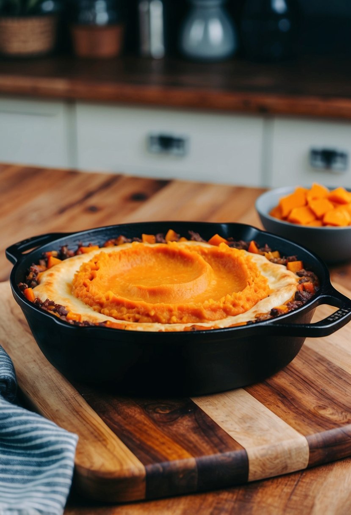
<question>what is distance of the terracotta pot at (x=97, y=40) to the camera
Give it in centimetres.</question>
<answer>It's 204.7 cm away.</answer>
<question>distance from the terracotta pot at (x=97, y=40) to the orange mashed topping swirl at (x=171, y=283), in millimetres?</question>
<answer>Straight line: 1252 mm.</answer>
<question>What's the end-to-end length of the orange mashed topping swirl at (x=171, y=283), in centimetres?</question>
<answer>That's around 16.8 cm.</answer>
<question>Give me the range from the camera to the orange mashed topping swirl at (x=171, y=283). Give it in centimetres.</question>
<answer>Roughly 89.1 cm from the viewpoint.</answer>
